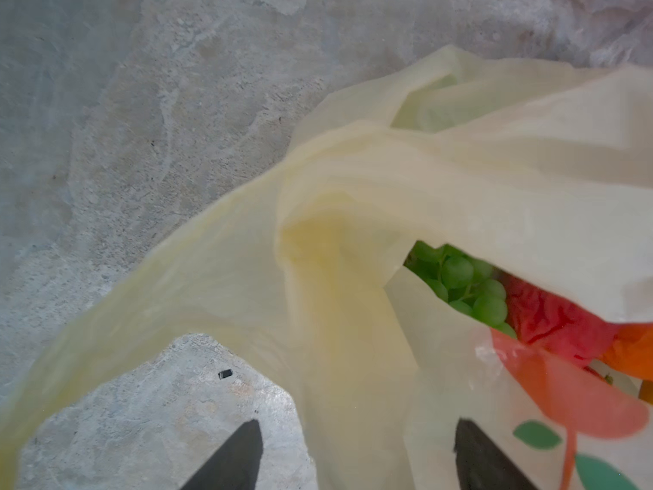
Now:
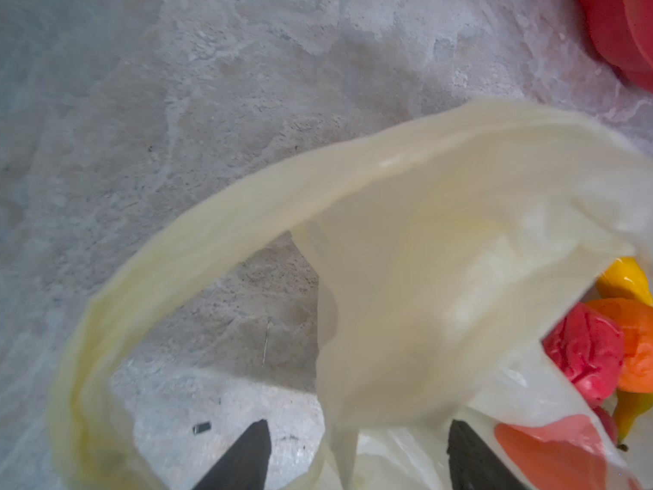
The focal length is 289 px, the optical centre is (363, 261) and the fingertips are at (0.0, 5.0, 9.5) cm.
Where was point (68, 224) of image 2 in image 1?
[102, 217]
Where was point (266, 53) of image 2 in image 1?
[241, 26]
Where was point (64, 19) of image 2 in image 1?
[69, 37]
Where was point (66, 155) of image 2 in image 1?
[91, 159]
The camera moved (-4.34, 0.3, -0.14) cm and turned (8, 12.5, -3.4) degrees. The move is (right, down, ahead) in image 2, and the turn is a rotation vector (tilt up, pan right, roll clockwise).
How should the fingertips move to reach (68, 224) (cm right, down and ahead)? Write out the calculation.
Match in image 1: (102, 217)
Lens distortion: small
Corrected for the turn = (102, 217) rotated by (-8, -12.5, 3.4) degrees = (-33, 230)
Parallax in x = -33 − 68 = -101 px
Pixels from centre = -33 − 363 = -396 px
Depth = (focal length × move right − pixels from centre × move ahead) ÷ parallax = (289 × (-4.34) − (-396) × (-0.14)) ÷ (-101) = (-1254.26 − 55.44) ÷ (-101) = -1309.7 ÷ (-101) = 13.0 cm
Right of the camera = (x − centre x) × depth ÷ focal length = (68 − 363) × 13.0 ÷ 289 = -13.3 cm
Down from the camera = (y − centre y) × depth ÷ focal length = (224 − 261) × 13.0 ÷ 289 = -1.7 cm
From the fingertips = (right, down, depth) − fingertips = (-13.3, -1.7, 13.0) − (0.0, 5.0, 9.5) = (-13.3, -6.7, 3.5) cm
Between the fingers? no
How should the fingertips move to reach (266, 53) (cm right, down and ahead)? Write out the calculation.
Match in image 1: (241, 26)
Lens distortion: small
Corrected for the turn = (241, 26) rotated by (-8, -12.5, 3.4) degrees = (190, 57)
Parallax in x = 190 − 266 = -76 px
Pixels from centre = 190 − 363 = -173 px
Depth = (focal length × move right − pixels from centre × move ahead) ÷ parallax = (289 × (-4.34) − (-173) × (-0.14)) ÷ (-76) = (-1254.26 − 24.22) ÷ (-76) = -1278.48 ÷ (-76) = 16.8 cm
Right of the camera ≈ -5.6 cm
Down from the camera ≈ -11.4 cm
From the fingertips = (right, down, depth) − fingertips = (-5.6, -11.4, 16.8) − (0.0, 5.0, 9.5) = (-5.6, -16.4, 7.3) cm
Between the fingers? no
